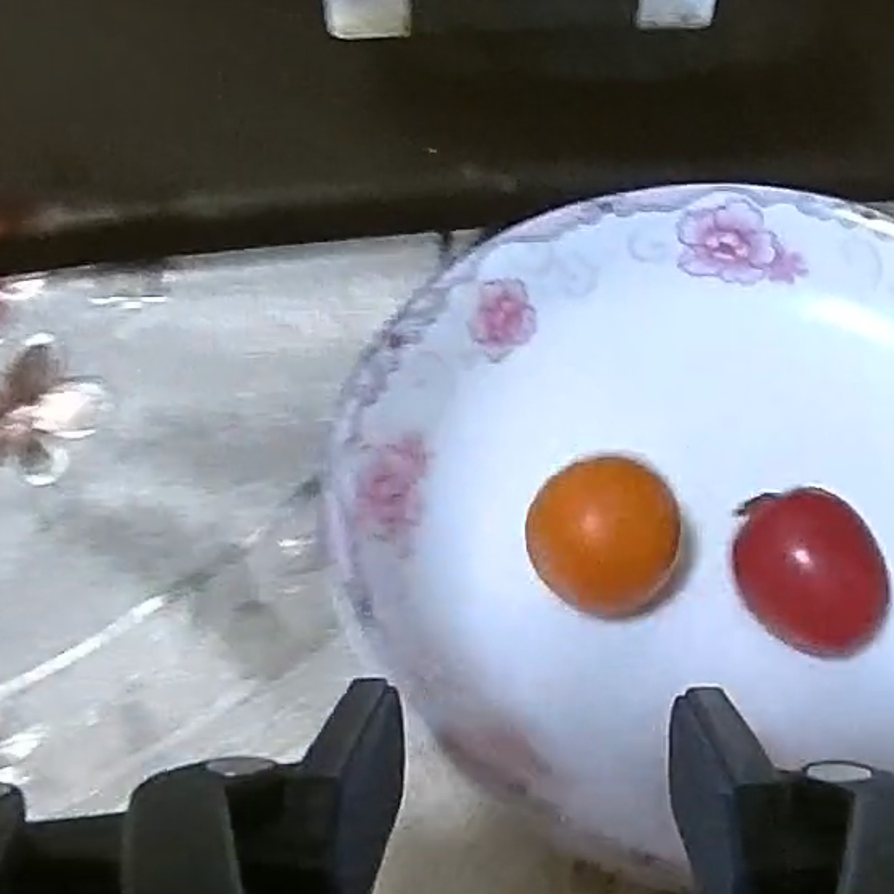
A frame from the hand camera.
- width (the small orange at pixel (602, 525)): 32 millimetres.
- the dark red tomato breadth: 31 millimetres.
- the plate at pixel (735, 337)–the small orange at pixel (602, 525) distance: 77 millimetres.
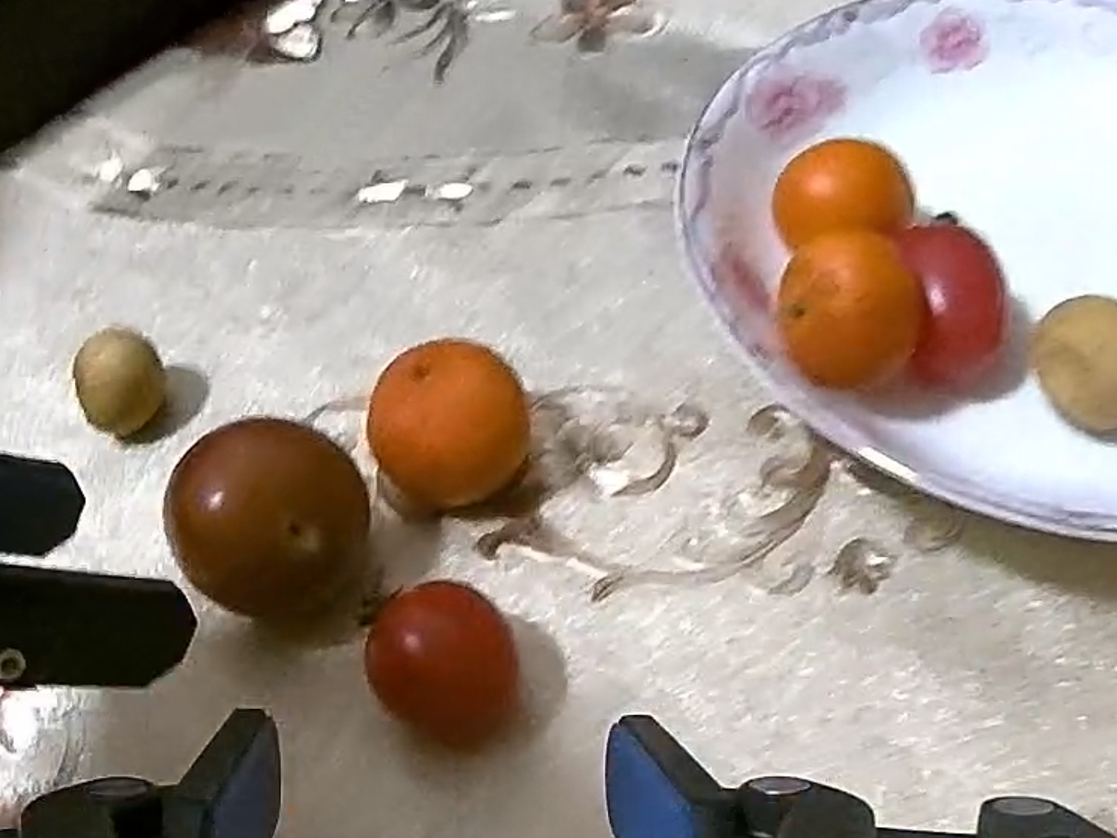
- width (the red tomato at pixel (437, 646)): 31 millimetres.
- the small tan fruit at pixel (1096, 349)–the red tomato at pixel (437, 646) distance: 141 millimetres.
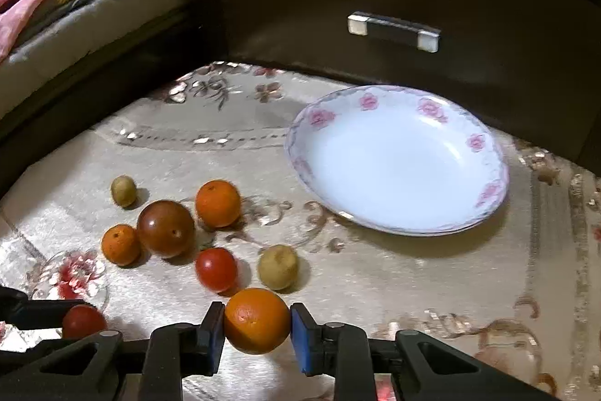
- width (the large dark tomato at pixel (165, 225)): 40 millimetres.
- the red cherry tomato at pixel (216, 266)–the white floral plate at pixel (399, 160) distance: 176 millimetres.
